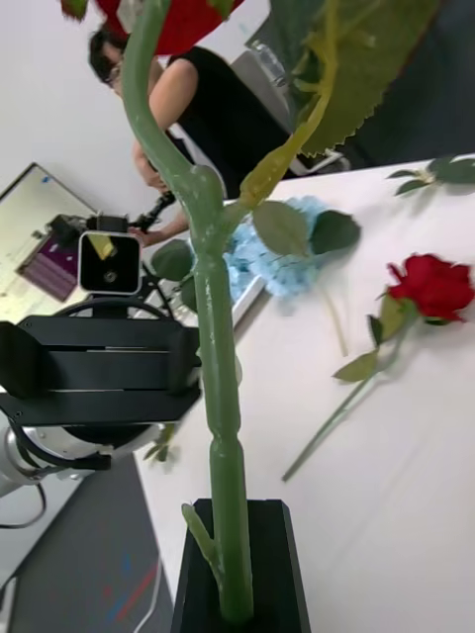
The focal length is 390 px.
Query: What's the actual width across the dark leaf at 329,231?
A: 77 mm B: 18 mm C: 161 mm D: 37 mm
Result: A
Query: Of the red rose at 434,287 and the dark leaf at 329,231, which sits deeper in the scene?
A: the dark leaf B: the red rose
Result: A
